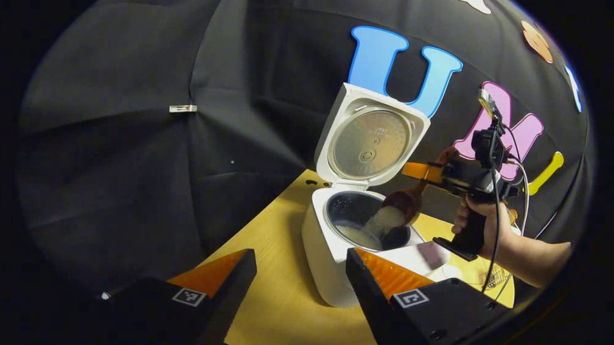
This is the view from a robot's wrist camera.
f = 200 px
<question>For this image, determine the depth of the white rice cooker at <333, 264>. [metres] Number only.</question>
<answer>0.265</answer>
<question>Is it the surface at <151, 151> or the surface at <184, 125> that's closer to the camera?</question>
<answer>surface at <151, 151></answer>
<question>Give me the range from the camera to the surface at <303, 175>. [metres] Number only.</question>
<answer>0.789</answer>
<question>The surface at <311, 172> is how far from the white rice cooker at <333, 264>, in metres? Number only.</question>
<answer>0.600</answer>
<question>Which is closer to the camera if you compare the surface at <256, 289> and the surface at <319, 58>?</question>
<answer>surface at <256, 289></answer>
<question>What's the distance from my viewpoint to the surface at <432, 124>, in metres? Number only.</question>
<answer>0.489</answer>
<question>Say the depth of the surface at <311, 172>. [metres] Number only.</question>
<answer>0.842</answer>
